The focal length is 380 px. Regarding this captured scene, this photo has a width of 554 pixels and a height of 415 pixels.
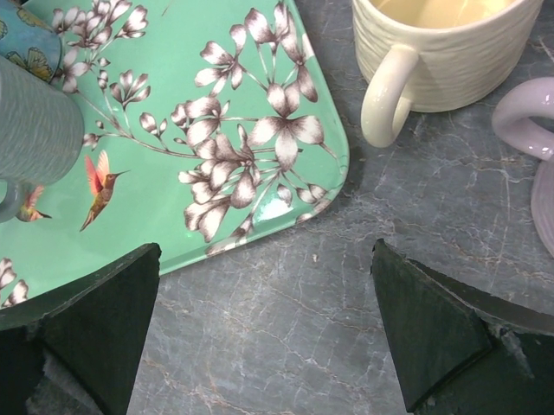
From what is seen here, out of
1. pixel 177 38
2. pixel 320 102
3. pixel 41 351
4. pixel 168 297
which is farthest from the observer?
pixel 177 38

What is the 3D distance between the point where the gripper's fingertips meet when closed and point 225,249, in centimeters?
11.5

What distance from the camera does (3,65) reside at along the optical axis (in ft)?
0.887

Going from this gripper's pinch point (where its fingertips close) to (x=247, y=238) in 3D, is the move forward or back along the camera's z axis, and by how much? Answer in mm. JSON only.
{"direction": "forward", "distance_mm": 106}

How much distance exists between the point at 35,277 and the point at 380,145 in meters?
0.316

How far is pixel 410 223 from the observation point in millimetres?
242

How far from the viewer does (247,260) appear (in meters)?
0.274

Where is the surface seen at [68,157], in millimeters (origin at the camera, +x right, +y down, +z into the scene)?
(-186, -45, 329)

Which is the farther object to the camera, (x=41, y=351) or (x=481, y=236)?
(x=481, y=236)

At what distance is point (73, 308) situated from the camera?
0.083 meters

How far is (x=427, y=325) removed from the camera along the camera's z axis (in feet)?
0.322

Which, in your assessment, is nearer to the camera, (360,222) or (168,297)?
(360,222)

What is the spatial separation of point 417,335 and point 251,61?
0.247 m

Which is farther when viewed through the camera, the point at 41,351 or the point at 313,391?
the point at 313,391

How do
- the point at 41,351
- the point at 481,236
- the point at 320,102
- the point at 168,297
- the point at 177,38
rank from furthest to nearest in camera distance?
the point at 177,38 → the point at 168,297 → the point at 320,102 → the point at 481,236 → the point at 41,351

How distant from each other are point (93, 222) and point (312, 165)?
0.643ft

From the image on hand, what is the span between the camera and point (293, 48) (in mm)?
282

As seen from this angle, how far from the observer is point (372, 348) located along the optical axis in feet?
0.783

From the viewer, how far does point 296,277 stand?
261mm

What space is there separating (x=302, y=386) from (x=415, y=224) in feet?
0.427

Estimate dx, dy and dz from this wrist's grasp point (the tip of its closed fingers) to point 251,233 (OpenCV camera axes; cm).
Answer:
(-1.3, 0.1, 11.4)

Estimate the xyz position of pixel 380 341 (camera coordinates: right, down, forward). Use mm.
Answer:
(66, 85, 238)

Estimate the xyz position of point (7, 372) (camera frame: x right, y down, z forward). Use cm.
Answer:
(-4.5, 2.8, 6.1)

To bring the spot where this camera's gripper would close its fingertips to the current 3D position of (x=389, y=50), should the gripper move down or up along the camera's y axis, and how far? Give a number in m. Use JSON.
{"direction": "up", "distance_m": 0.099}

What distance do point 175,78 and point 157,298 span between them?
182 mm

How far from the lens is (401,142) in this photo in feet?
0.825

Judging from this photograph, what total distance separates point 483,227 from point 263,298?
0.150 metres
